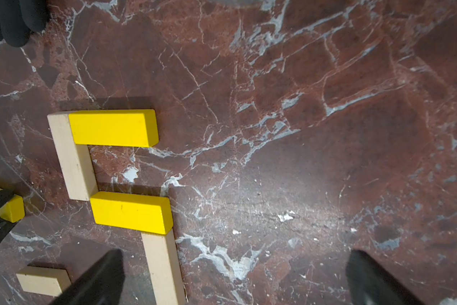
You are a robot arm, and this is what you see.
**Question:** hey which is nearer the gripper tips, the bright yellow rectangular bar near (10, 212) or the yellow block near (99, 126)?
**Answer:** yellow block

